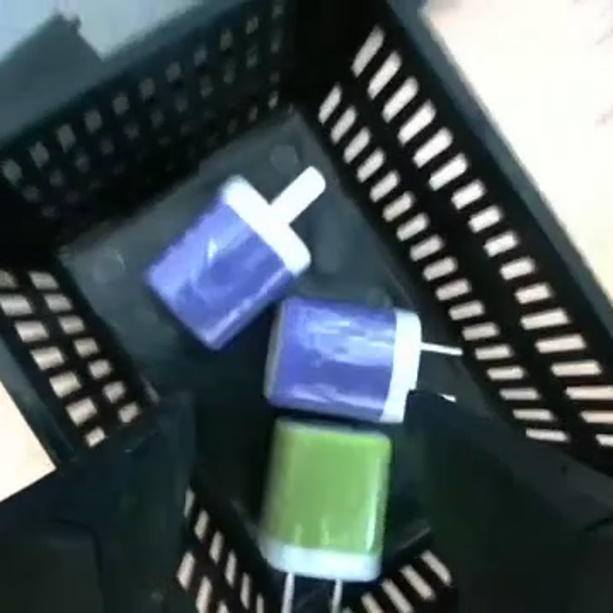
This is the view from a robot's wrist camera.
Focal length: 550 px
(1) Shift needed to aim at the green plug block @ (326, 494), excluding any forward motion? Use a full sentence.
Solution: In the plane at right angles to the fingers, the tool must move to align with the green plug block @ (326, 494) by 0.8 centimeters to the right and 2.5 centimeters down.
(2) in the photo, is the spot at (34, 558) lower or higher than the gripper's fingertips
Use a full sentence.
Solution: In the photo, the spot at (34, 558) appears lower than the gripper's fingertips.
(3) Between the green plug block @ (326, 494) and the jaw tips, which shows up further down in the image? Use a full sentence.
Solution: In the image, the green plug block @ (326, 494) appears further down.
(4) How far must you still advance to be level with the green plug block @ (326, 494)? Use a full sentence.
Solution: Ignoring sideways offset, the green plug block @ (326, 494) is ahead of the fingertips along the tool axis by 0.5 centimeters.
